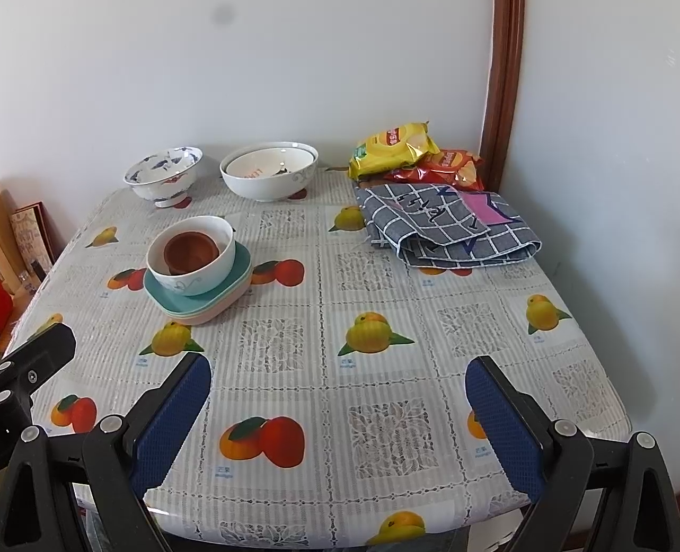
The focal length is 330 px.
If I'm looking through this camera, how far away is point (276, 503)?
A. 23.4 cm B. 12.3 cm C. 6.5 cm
A.
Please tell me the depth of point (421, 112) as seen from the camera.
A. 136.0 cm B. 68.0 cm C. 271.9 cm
B.
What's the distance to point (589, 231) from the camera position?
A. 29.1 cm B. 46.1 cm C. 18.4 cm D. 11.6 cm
B.
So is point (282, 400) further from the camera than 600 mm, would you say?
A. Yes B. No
B.
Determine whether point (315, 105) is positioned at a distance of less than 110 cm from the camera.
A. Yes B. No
A.
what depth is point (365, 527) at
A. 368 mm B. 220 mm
B.
